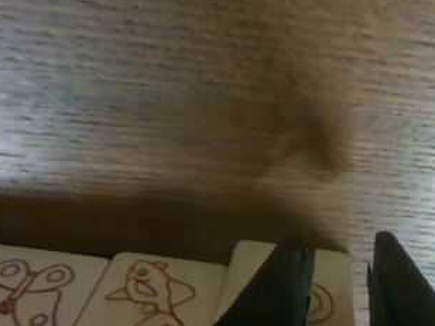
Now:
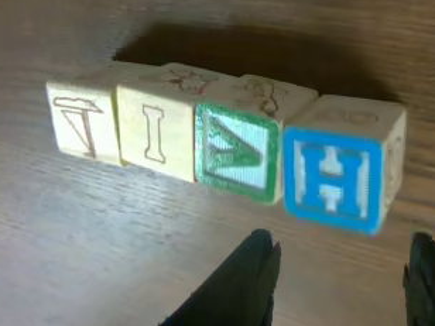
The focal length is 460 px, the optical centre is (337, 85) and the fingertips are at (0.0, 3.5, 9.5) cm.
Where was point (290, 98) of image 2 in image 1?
[199, 306]
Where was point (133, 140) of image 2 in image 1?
out of view
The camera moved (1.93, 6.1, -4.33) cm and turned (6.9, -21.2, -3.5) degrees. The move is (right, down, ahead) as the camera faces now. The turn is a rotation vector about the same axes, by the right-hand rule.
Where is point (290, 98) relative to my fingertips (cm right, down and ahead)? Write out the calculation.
Match in image 1: (199, 306)
Lens distortion: small
With the camera's turn undone = (199, 306) rotated by (-6.9, 21.2, 3.5) degrees = (355, 363)
Shift in y = 363 - 98 = 265 px
Pixels from centre = 363 - 85 = 278 px
Depth = (focal length * move down - pixels from centre * move ahead) / shift = (460 * 6.1 - 278 * (-4.33)) / 265 = (2806 - (-1203.74)) / 265 = 4009.74 / 265 = 15.1 cm
Right of the camera = (x - centre x) * depth / focal length = (290 - 337) * 15.1 / 460 = -1.5 cm
Down from the camera = (y - centre y) * depth / focal length = (98 - 85) * 15.1 / 460 = 0.4 cm
From the fingertips = (right, down, depth) - fingertips = (-1.5, 0.4, 15.1) - (0.0, 3.5, 9.5) = (-1.5, -3.1, 5.6) cm
Between the fingers? no
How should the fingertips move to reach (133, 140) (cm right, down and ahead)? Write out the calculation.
Match in image 1: out of view, so can't triangulate
Estimated depth: about 15.6 cm
Right of the camera = (x - centre x) * depth / focal length = (133 - 337) * 15.6 / 460 = -6.9 cm
Down from the camera = (y - centre y) * depth / focal length = (140 - 85) * 15.6 / 460 = 1.9 cm
From the fingertips = (right, down, depth) - fingertips = (-6.9, 1.9, 15.6) - (0.0, 3.5, 9.5) = (-6.9, -1.6, 6.1) cm
Between the fingers? no
